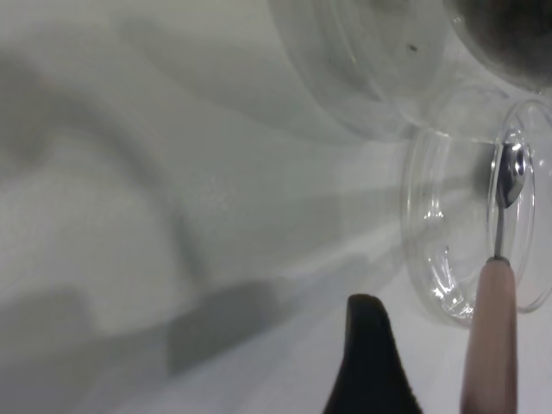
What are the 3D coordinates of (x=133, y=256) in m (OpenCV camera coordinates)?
(-0.032, 0.009, 0.114)

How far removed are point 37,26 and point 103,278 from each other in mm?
50

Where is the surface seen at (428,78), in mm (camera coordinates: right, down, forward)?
(52, -48, 189)

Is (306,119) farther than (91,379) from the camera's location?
Yes

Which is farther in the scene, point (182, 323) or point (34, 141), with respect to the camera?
point (182, 323)

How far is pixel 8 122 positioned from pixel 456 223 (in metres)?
0.164

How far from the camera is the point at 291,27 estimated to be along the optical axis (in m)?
0.145

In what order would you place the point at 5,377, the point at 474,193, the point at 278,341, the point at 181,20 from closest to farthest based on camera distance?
the point at 5,377 < the point at 181,20 < the point at 278,341 < the point at 474,193

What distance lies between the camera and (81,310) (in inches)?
4.21

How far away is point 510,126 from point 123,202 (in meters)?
0.185

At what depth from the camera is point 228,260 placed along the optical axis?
13.2 centimetres

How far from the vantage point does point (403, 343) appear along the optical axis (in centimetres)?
18.7

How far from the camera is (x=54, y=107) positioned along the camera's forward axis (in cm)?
10.2

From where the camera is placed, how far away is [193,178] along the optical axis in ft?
0.408

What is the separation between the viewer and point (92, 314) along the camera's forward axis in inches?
4.27

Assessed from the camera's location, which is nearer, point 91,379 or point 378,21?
point 91,379

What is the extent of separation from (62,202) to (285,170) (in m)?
0.061

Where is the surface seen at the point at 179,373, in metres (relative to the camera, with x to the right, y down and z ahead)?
(-0.024, 0.037, 0.124)

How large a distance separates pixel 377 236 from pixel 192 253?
7.3 centimetres

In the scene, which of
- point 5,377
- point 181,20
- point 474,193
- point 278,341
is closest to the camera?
point 5,377

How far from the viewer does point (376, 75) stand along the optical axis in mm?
171

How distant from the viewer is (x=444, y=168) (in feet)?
0.659
